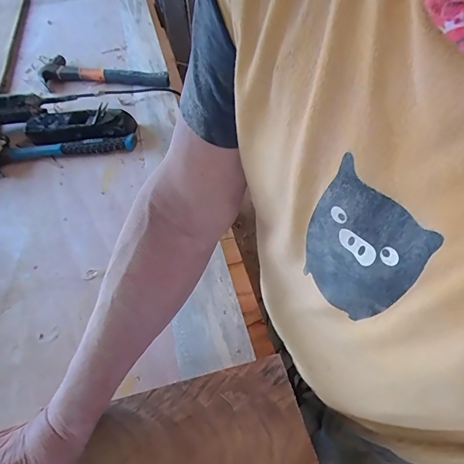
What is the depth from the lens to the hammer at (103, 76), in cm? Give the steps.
Opposite edges: (38, 76), (166, 72)
Physical span across the line of sight ~ 30.1 cm
Span in pixels = sqrt((166 - 38)**2 + (76 - 72)**2) = 128 px
Focal length ~ 380 px
Distance from the camera = focal length * physical span / span in pixels = 380 * 30.1 / 128 = 89.4 cm
